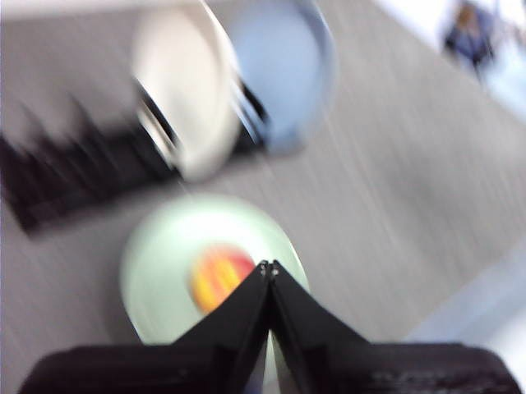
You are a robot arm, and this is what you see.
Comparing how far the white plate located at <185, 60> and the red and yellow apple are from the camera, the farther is the white plate.
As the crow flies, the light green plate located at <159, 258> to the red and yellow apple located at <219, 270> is one hundred one millimetres.
